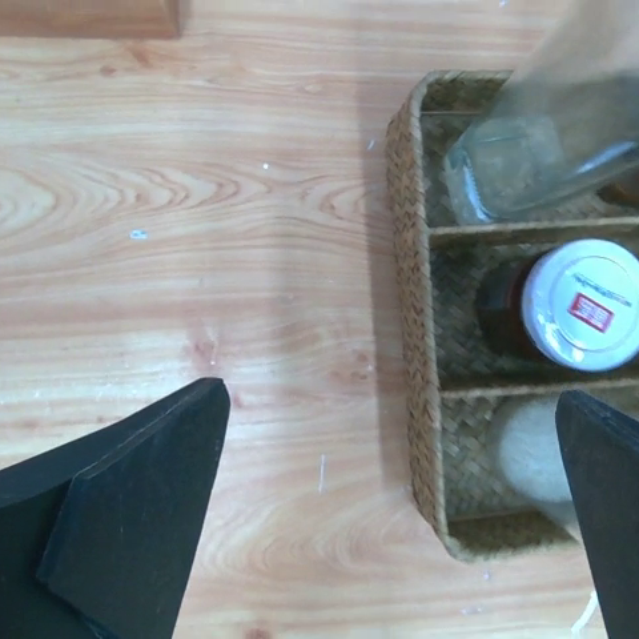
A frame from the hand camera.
The along-axis distance from the fingertips to the white-lidded jar seen at (563,300) works out to 10 cm.
The white-lidded jar seen at (563,300) is positioned to the gripper's right.
To reach the woven tray seen at (493,533), the hand has to go right.
In this image, the depth of the woven tray seen at (493,533) is roughly 32 cm.
